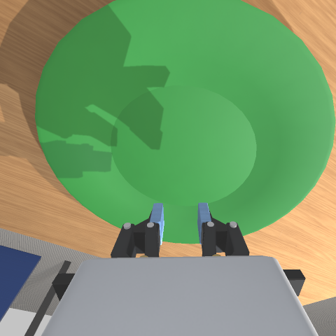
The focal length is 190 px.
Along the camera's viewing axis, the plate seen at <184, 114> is 16 centimeters out.
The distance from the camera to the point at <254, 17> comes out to 10 centimeters.
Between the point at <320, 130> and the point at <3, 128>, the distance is 28 centimeters.
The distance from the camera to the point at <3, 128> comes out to 20 centimeters.
